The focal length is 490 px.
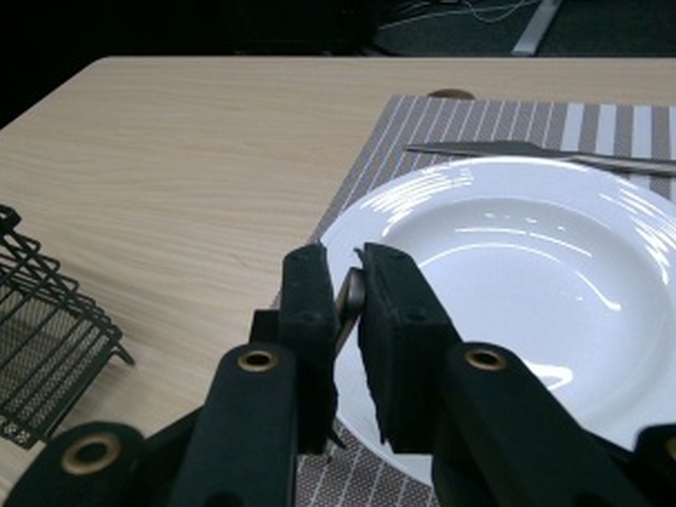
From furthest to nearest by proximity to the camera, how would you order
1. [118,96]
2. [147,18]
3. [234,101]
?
1. [147,18]
2. [118,96]
3. [234,101]

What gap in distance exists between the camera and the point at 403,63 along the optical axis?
508 millimetres

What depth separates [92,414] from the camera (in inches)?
11.20

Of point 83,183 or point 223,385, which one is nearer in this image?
point 223,385

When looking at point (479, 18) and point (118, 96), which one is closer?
point (118, 96)

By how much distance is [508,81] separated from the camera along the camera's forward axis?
0.446 meters

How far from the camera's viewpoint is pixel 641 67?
0.424m

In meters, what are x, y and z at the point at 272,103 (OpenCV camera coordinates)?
(-0.070, -0.158, 0.503)

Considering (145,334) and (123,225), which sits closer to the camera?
(145,334)

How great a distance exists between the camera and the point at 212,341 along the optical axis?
306mm

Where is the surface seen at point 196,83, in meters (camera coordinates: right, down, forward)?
(-0.172, -0.206, 0.573)

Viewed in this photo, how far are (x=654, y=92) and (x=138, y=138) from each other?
18.77 inches

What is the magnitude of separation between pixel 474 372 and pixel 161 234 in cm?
36.2

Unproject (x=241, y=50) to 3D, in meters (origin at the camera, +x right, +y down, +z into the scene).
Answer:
(-0.379, -0.793, 1.852)

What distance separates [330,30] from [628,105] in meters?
1.504

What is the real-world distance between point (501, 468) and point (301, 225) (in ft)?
1.044

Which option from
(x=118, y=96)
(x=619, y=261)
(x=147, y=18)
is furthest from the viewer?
(x=147, y=18)

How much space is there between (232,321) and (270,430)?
26.7cm

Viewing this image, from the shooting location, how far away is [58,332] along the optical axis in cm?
33.2

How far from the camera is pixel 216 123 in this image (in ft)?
1.629

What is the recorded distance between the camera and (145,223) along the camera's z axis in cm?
40.4

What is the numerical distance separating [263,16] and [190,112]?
1394 millimetres

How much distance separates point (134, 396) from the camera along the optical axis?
0.945 ft
